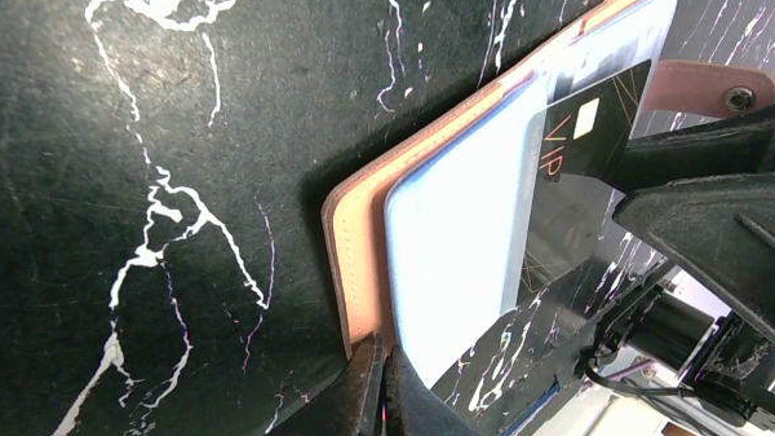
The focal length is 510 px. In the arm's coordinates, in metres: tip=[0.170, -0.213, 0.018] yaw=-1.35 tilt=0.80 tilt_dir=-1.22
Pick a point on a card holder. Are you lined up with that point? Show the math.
Card holder: at (350, 246)
Where the gripper would land if lowered straight down: (368, 341)
Gap right in the picture ~ -0.010 m
Gap up in the picture ~ 0.046 m
Picture right, in the arm's axes = (cos(yaw), sin(yaw)) = (cos(-1.35), sin(-1.35)) = (0.219, -0.976)
Picture up, in the arm's axes = (-sin(yaw), cos(yaw)) = (0.976, 0.219)
Move = gap right * picture right + gap up * picture up = -0.010 * (0.219, -0.976) + 0.046 * (0.976, 0.219) = (0.043, 0.020) m
Goal = tip + move = (0.170, -0.213) + (0.043, 0.020) = (0.213, -0.193) m
Length of the move = sqrt(0.043**2 + 0.020**2) = 0.047 m
Lined up (within 0.02 m)? 0.047 >= 0.02, so no
